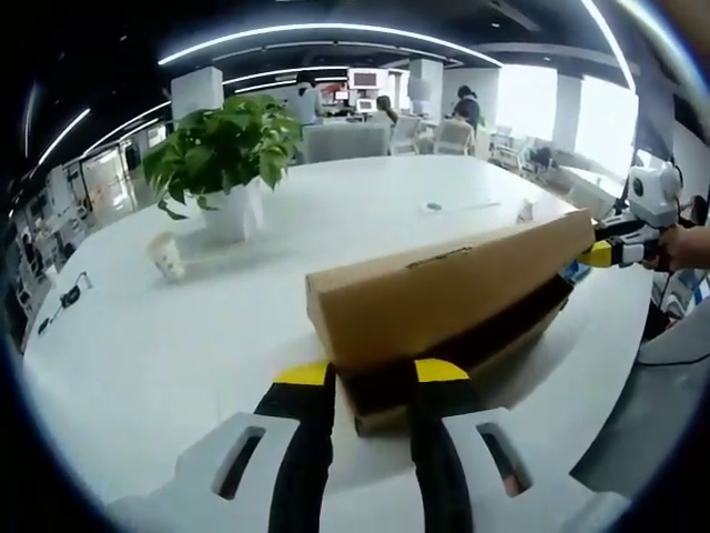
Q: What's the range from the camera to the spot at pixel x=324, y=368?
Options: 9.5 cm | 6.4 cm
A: 9.5 cm
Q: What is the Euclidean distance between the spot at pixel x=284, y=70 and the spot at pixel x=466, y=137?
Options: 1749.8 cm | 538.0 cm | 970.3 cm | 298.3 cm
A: 538.0 cm
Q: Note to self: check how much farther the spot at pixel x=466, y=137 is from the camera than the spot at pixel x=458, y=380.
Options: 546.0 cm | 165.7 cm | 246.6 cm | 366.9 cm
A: 246.6 cm
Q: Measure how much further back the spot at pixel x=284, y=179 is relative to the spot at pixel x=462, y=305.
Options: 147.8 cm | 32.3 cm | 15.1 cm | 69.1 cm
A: 69.1 cm
